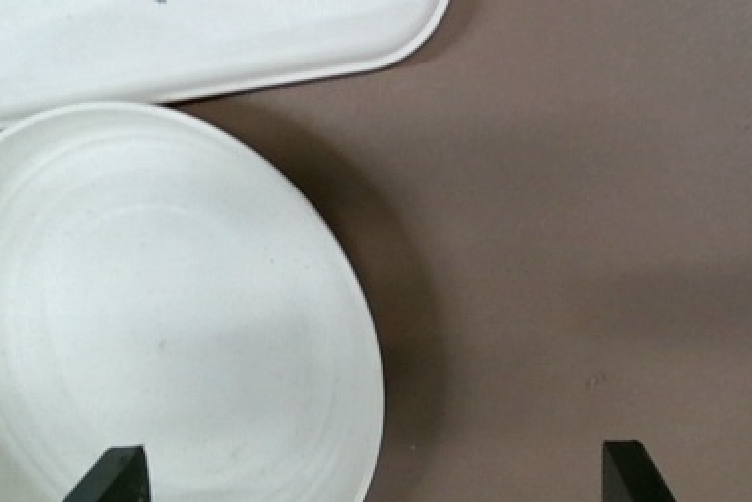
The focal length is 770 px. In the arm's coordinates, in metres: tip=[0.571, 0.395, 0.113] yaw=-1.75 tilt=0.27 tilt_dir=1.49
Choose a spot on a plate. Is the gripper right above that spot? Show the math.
Plate: at (129, 284)
Going straight down, the gripper lands at: (480, 302)
Offset right in the image ≈ -0.140 m
Offset up in the image ≈ -0.001 m
Image right, in the arm's axes = (cos(yaw), sin(yaw)) = (cos(-1.75), sin(-1.75)) = (-0.178, -0.984)
Image up, in the arm's axes = (-sin(yaw), cos(yaw)) = (0.984, -0.178)
Move = offset right × image right + offset up × image up = -0.140 × (-0.178, -0.984) + (-0.001) × (0.984, -0.178) = (0.024, 0.138) m
Target = tip + move = (0.571, 0.395) + (0.024, 0.138) = (0.595, 0.533) m
Distance to move = √(0.024² + 0.138²) = 0.140 m
Lined up (within 0.02 m)? 0.140 ≥ 0.02, so no
